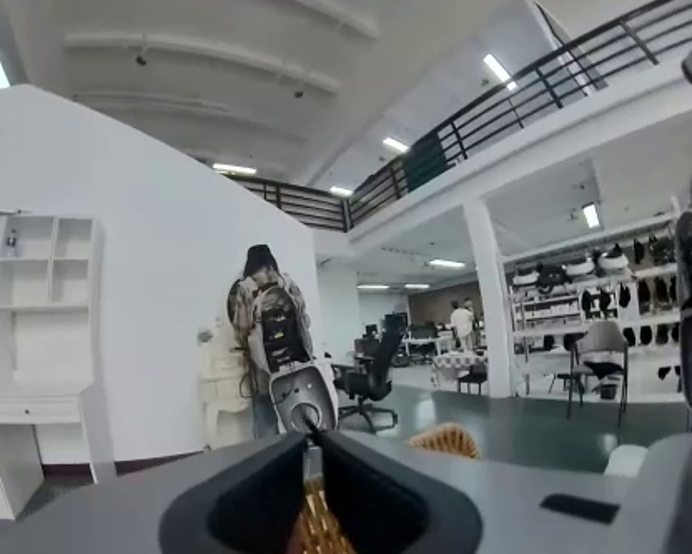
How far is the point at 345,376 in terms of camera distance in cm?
222.5

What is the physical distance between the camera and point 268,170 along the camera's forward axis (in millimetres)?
6922

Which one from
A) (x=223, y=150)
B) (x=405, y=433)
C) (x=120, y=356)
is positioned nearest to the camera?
(x=120, y=356)

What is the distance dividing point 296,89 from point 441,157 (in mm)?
3514

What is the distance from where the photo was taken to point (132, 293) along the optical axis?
54.50 inches

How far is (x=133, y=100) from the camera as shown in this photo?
11.785ft

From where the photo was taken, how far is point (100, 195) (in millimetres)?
1360

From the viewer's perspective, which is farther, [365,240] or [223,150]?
[223,150]

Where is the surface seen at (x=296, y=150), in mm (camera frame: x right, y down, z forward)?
(-1253, -3486, 6459)

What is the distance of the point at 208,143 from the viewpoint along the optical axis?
17.954 ft

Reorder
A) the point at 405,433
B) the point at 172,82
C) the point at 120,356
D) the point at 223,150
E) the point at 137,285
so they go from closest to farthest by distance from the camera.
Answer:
the point at 120,356 → the point at 137,285 → the point at 405,433 → the point at 172,82 → the point at 223,150

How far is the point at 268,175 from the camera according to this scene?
277.41 inches

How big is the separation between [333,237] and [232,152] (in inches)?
158.83

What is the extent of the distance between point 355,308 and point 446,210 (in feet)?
11.152

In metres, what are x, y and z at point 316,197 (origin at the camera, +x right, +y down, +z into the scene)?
(-0.527, -1.526, 4.678)

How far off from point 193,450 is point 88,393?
88.3 cm

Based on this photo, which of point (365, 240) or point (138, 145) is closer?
point (138, 145)

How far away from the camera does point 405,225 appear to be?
3.764 metres

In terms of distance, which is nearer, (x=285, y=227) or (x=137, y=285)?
(x=137, y=285)

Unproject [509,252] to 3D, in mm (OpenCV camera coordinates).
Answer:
(3971, -652, 5721)

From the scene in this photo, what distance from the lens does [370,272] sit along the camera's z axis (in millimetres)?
6605

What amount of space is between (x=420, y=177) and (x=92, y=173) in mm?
3913

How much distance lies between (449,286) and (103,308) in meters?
7.806
